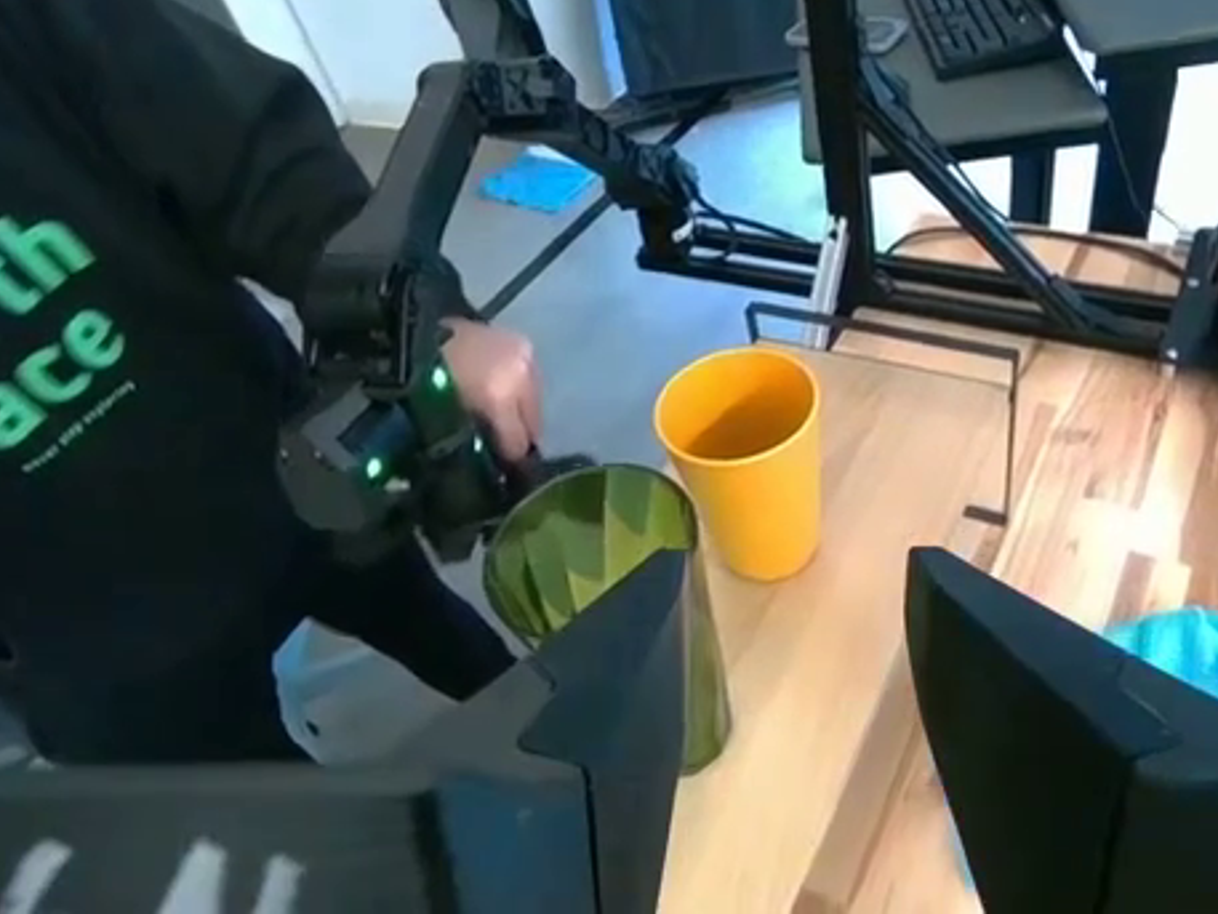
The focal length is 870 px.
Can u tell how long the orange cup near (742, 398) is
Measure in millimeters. Approx. 127 millimeters.
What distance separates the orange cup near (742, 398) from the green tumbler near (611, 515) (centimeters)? Approx. 13.0 centimeters.
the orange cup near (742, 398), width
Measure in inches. Approx. 3.1 inches.
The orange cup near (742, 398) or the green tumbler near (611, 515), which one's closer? The green tumbler.
